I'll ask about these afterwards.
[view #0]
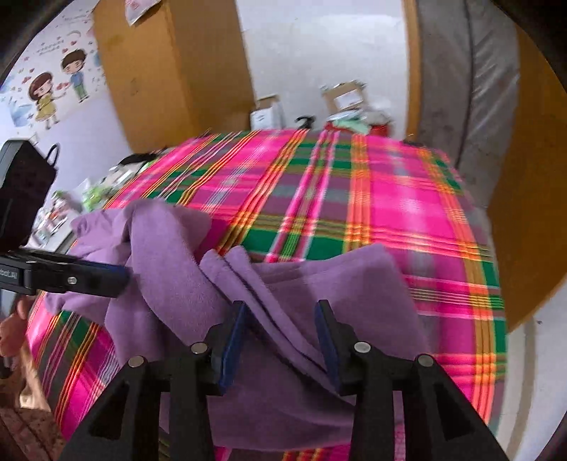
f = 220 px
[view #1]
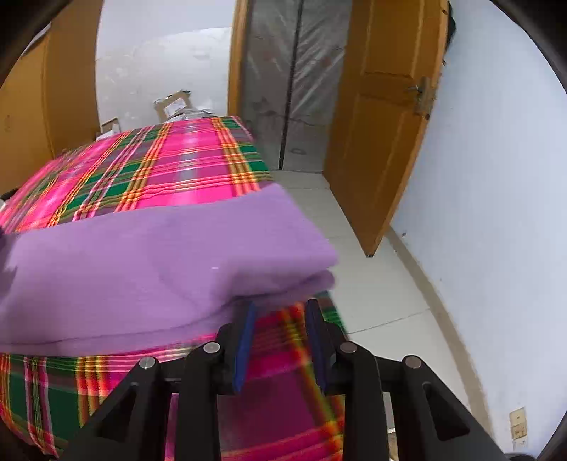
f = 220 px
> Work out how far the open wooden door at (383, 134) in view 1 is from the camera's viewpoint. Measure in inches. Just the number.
36.3
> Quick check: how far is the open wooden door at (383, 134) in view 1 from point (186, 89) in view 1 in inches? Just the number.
46.8
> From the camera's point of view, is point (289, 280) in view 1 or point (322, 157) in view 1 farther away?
point (322, 157) in view 1
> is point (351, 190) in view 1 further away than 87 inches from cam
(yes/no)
No.
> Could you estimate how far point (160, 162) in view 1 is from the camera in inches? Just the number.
11.3
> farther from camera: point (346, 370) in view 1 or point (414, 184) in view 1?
point (414, 184) in view 1
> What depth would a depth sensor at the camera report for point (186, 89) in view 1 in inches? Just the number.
38.7
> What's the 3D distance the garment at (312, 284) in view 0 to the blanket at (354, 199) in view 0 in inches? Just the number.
6.2
